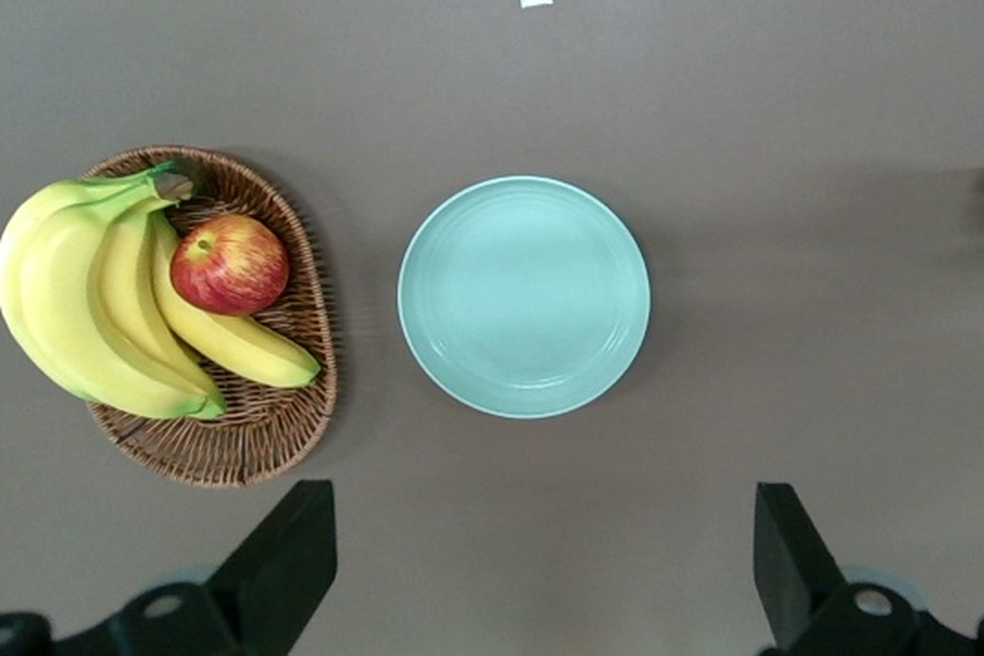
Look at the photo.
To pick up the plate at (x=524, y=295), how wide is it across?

19.8 cm

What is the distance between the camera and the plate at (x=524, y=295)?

58.0 cm

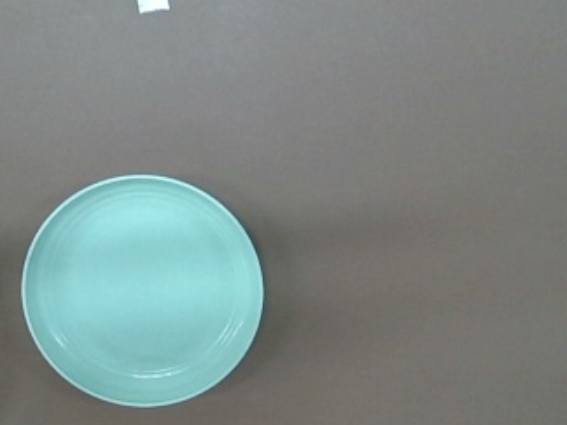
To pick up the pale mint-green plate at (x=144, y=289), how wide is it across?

19.7 cm

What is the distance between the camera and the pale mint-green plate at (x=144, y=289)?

57.8 cm

